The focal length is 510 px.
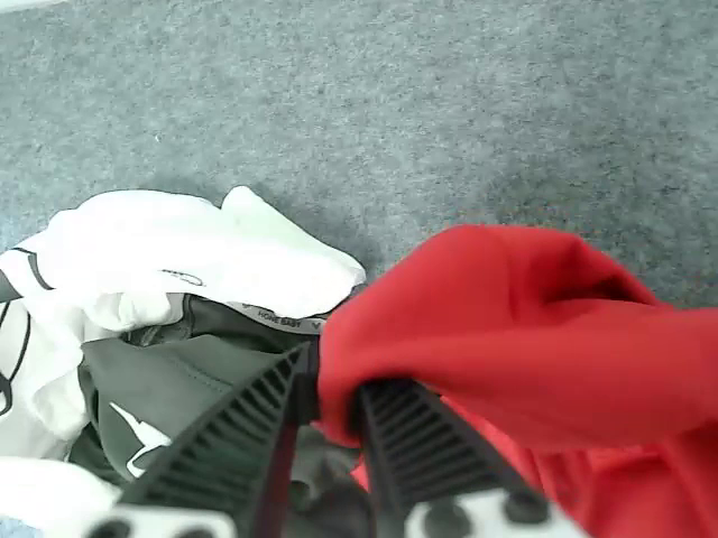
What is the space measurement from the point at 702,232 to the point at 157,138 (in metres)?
0.32

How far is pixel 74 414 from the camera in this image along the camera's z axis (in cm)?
28.9

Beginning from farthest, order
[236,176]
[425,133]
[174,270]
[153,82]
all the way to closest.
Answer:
[153,82] > [236,176] > [425,133] > [174,270]

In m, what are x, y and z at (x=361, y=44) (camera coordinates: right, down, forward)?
(0.003, -0.137, 0.308)

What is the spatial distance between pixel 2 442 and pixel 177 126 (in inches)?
8.32

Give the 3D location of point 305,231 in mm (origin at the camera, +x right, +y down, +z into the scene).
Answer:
(-31, -23, 301)

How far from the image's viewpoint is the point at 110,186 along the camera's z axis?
349 millimetres

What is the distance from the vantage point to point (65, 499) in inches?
10.46

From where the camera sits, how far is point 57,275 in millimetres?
217

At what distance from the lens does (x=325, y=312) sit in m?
0.25

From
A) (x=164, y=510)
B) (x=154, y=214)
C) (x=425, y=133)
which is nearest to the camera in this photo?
(x=164, y=510)

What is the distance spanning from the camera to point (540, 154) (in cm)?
26.7

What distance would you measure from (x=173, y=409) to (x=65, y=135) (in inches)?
9.64

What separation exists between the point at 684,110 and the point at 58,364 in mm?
356

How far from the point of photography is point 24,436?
273 millimetres

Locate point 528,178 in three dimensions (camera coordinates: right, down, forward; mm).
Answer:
(90, -48, 267)

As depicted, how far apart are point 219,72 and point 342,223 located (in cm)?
13.9

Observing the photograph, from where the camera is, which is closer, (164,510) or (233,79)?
(164,510)

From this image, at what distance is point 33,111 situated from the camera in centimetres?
38.2

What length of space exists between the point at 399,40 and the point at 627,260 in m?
0.18

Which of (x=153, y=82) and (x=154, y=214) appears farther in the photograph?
(x=153, y=82)

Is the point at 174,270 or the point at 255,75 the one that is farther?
the point at 255,75

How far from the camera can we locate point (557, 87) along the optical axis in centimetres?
27.0
